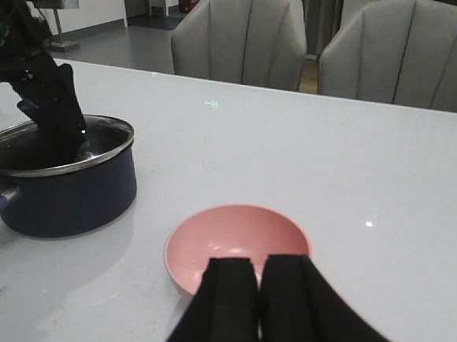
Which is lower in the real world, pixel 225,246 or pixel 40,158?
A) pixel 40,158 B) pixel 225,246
B

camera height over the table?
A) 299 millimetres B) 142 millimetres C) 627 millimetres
A

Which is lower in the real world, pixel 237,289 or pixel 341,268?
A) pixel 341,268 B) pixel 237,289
A

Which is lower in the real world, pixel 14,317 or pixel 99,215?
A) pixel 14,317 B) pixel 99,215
A

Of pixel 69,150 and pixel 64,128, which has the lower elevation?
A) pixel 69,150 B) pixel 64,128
A

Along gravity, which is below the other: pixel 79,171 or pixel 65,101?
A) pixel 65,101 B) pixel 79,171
B

